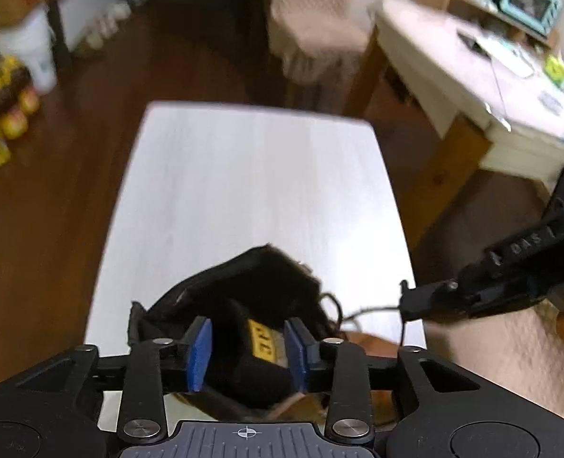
3D dist the surface at <213, 202> to the surface at <369, 77> (mm):
1006
depth to the surface at <481, 139> (mm):
676
Distance (the surface at <481, 139>, the surface at <391, 145>) (mm):
1007
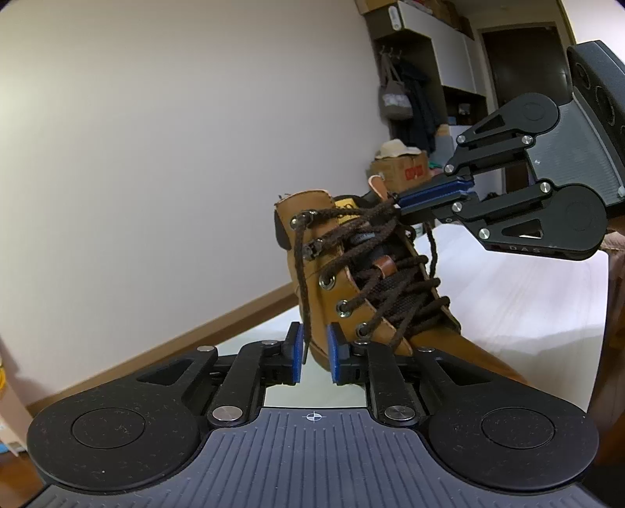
3D dist the surface at <220, 107> to the surface at <140, 276> (mm):
1010
depth to the surface at <212, 270> (mm):
1582
Distance (the surface at <82, 238>, the surface at <410, 129>) (mm):
2439
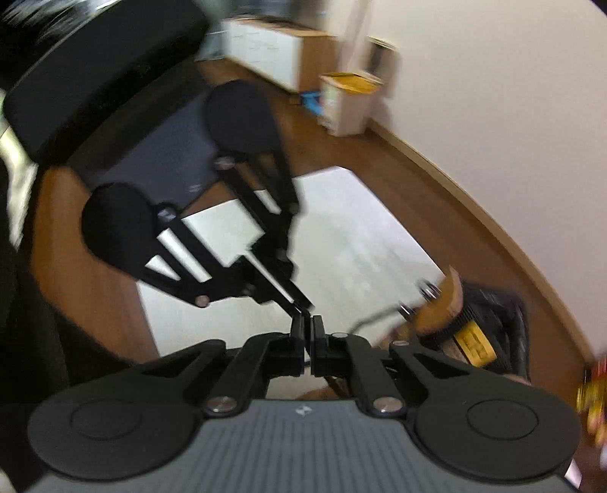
3D dist the surface at <488, 220> to the surface at <427, 164> (mm):
557
depth to the surface at <525, 274> (mm):
1331
Distance (the surface at <297, 171>, the surface at <499, 255>) (mm):
1307
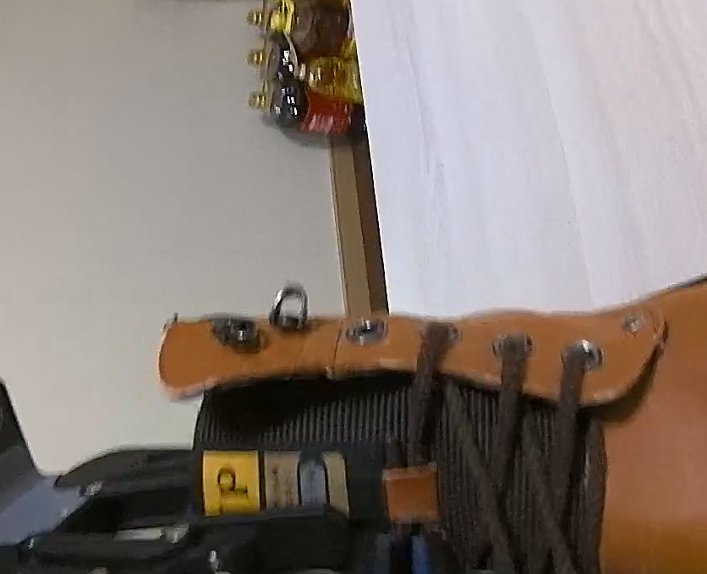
3D dist the surface at <553, 181> to the surface at <616, 139> (mm):
52
depth to the surface at <402, 120> (mm):
475
Distance (the surface at <562, 385>, the surface at <296, 490>) (mm):
88
